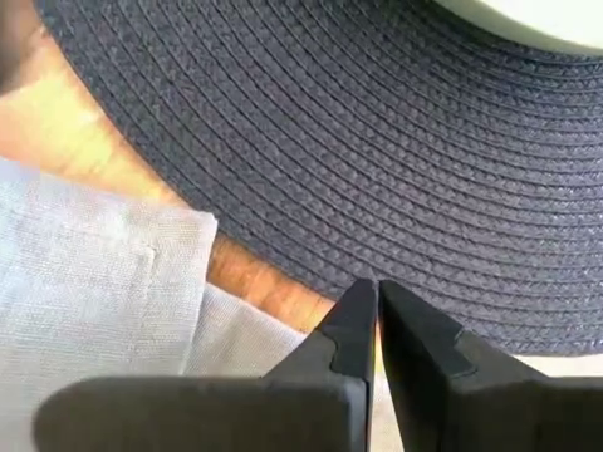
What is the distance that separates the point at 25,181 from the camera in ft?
0.390

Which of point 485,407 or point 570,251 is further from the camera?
point 570,251

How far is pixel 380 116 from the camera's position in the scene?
0.437 ft

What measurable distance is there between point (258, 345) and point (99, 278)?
0.048 meters

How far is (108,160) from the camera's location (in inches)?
4.81

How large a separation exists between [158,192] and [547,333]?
5.36 inches

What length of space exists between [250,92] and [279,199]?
0.114 feet

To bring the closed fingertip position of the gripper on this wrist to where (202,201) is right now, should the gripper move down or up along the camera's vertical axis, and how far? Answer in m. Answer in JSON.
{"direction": "up", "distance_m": 0.027}

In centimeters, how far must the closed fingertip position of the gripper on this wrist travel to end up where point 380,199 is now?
3.6

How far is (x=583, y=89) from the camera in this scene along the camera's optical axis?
14.6 cm

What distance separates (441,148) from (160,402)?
0.125 m

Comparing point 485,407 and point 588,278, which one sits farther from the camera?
point 588,278

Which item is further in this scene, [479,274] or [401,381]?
[479,274]

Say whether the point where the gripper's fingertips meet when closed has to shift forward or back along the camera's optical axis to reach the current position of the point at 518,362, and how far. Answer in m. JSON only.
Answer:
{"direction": "back", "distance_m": 0.047}

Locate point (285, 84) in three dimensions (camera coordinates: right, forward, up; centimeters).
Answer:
(-0.5, 13.1, 4.5)

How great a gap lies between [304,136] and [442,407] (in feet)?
0.303

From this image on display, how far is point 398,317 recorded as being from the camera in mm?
82

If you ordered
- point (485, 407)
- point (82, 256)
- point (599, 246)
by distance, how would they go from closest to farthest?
point (485, 407) < point (82, 256) < point (599, 246)

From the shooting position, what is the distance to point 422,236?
130 millimetres

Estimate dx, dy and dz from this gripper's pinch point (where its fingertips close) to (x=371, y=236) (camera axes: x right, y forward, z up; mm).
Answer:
(0, 21, 17)

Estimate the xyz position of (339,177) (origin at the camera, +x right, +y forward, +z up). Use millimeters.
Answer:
(12, 129, 15)

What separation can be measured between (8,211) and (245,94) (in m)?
0.072

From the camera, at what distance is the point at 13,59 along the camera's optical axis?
121 millimetres

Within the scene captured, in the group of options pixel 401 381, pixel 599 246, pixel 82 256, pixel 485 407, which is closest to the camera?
pixel 485 407

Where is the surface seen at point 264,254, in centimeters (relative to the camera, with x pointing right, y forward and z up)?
(-1.1, 12.3, -0.8)

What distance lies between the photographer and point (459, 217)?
0.434 feet

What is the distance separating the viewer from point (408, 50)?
0.138 metres
